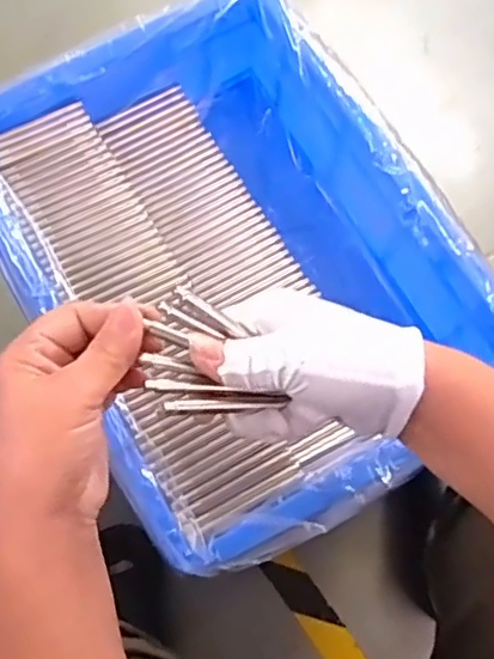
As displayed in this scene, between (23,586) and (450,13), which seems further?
(450,13)

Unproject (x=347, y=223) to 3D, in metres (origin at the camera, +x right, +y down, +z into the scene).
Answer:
(0.090, -0.095, 0.636)

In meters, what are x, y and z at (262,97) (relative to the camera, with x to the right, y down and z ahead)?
(0.014, -0.225, 0.685)

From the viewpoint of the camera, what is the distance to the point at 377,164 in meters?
0.554

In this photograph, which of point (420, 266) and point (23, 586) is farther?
point (420, 266)

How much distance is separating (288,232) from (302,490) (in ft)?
0.863

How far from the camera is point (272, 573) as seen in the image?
83.0 centimetres

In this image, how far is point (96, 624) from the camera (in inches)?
12.91

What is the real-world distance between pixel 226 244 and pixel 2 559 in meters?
0.361

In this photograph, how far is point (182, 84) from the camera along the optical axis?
2.113ft

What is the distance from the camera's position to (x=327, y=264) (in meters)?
0.631

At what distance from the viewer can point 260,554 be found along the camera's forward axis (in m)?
0.452

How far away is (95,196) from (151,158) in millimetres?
76

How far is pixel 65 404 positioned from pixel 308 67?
0.381 metres

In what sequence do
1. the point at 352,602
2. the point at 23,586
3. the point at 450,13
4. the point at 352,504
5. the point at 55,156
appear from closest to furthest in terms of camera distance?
1. the point at 23,586
2. the point at 352,504
3. the point at 55,156
4. the point at 352,602
5. the point at 450,13

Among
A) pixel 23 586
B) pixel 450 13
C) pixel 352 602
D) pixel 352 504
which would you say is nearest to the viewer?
pixel 23 586

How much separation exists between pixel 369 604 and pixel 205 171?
550mm

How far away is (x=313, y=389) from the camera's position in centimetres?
33.8

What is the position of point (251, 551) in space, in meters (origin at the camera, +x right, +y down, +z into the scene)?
(0.003, 0.147, 0.451)

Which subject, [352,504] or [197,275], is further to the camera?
[197,275]

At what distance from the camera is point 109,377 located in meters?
0.336

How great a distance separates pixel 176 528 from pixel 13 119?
35.2cm

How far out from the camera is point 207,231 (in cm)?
61.6
